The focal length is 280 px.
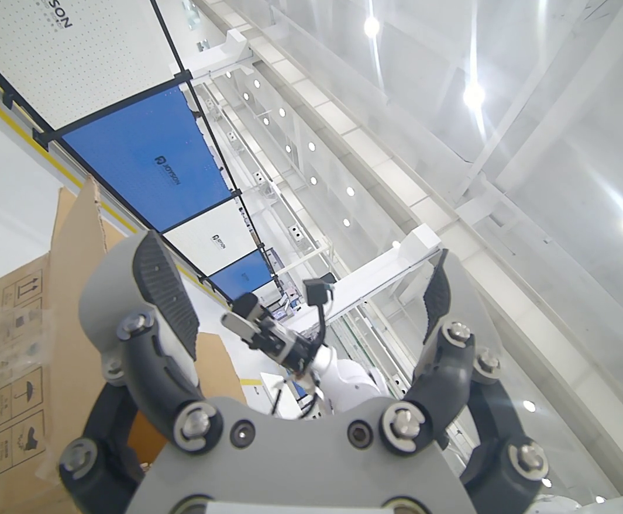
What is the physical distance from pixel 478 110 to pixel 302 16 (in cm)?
697.0

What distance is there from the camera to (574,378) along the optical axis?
697.5 cm

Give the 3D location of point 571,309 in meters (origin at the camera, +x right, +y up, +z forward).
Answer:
(6.959, -1.424, 7.380)

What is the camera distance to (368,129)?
8.907m

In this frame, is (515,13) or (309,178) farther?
(309,178)

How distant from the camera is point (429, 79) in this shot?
7217 millimetres

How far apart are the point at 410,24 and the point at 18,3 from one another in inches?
334.41

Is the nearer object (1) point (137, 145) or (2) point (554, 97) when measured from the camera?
(1) point (137, 145)

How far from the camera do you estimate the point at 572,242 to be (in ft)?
22.021

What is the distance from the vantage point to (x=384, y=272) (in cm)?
796.4

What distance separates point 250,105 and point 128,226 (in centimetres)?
1078.2

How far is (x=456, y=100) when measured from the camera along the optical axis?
23.178 ft

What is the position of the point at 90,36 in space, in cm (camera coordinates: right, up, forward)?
(-136.3, 135.2, 149.4)

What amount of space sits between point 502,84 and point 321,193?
20.888 ft

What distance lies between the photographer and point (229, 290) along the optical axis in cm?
521.3

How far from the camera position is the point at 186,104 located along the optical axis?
2.150m

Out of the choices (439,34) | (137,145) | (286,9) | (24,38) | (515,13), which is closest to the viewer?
(24,38)

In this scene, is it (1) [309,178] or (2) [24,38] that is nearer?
(2) [24,38]

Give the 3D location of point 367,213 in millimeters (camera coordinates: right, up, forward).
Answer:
(1932, 1488, 9583)

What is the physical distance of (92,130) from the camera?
1942 mm

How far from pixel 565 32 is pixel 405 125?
4071mm

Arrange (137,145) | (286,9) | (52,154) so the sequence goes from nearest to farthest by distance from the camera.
1. (52,154)
2. (137,145)
3. (286,9)

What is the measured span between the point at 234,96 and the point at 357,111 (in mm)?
5788
